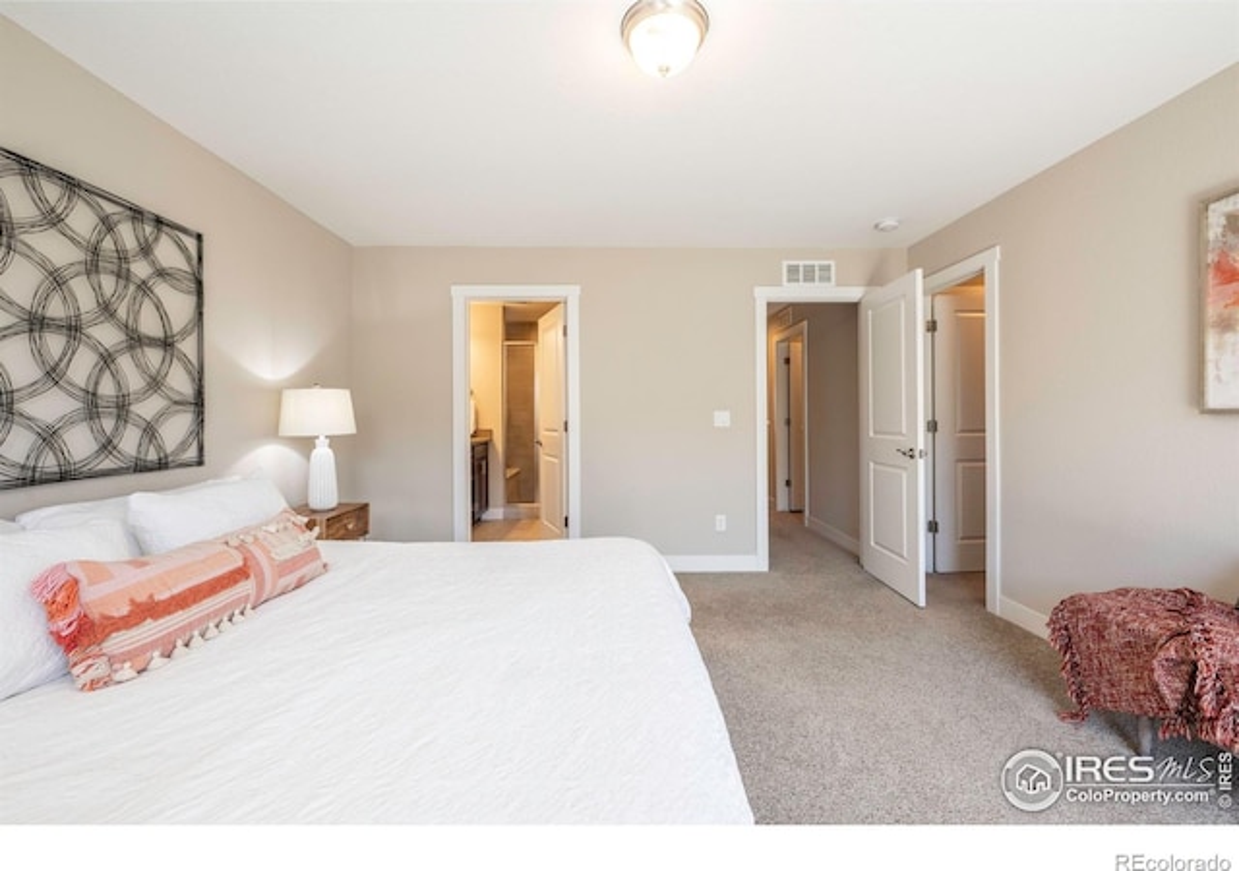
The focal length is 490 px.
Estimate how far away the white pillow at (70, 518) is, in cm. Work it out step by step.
Opposite edges: (15, 520), (127, 506)
True size ~ 32.5 cm
Size in pixels = sqrt((127 - 15)**2 + (520 - 506)**2) = 113 px
Depth = focal length * true size / size in pixels = 490 * 32.5 / 113 = 140.9 cm
